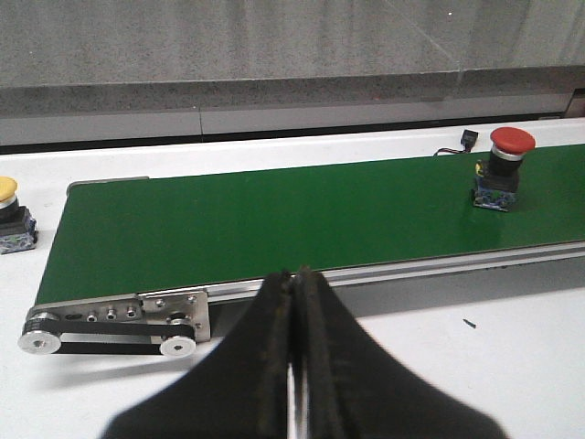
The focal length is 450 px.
Depth to the point at (553, 359), please. A rough figure will do. Spell it out.
Answer:
Forty centimetres.
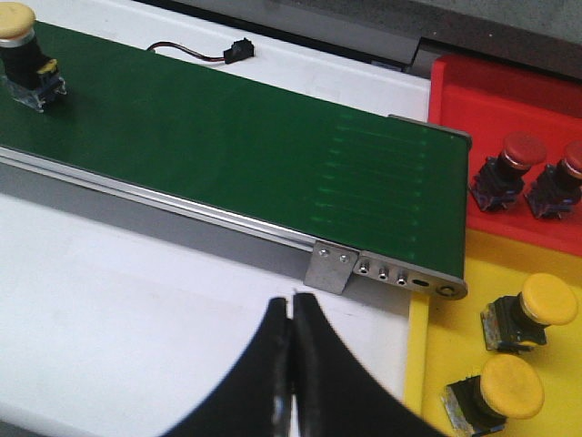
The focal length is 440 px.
Depth to the point at (504, 262), please. A rough figure will do. Spell it out.
Answer:
Forty-one centimetres.
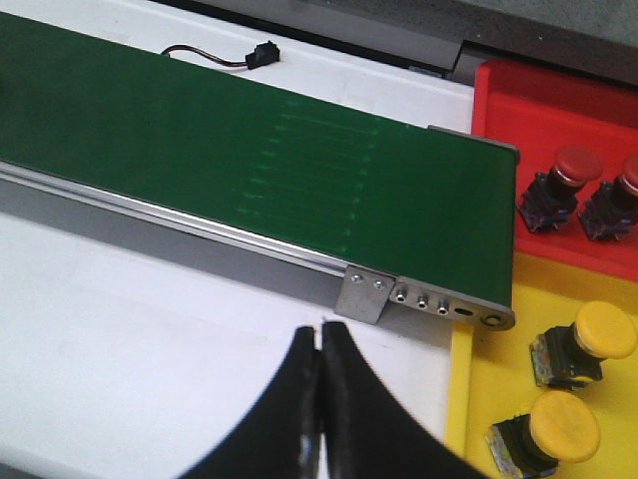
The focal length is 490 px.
Depth to the point at (404, 146), please. A rough figure will do. Spell it out.
Answer:
Forty centimetres.
